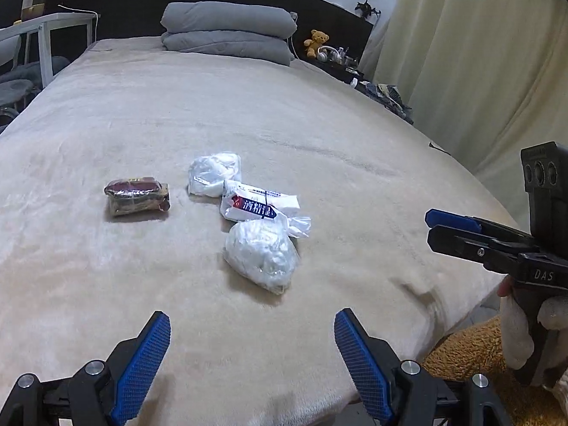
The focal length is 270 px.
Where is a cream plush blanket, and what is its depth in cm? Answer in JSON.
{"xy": [46, 312], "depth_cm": 14.4}
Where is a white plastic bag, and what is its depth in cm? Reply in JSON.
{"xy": [208, 173], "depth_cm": 25.2}
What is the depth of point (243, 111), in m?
0.448
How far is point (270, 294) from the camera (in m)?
0.212
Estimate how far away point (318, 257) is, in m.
0.258
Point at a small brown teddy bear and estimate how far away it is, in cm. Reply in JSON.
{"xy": [318, 38], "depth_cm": 156.6}
